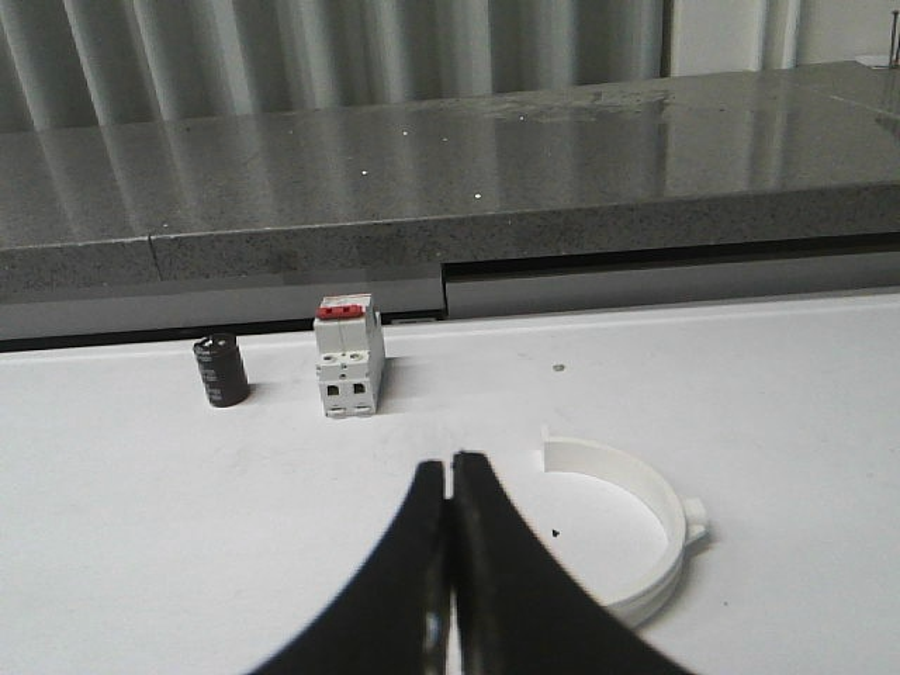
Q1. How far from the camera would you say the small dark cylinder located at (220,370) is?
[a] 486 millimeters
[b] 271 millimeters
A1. a

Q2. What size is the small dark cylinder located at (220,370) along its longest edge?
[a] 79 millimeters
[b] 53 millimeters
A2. b

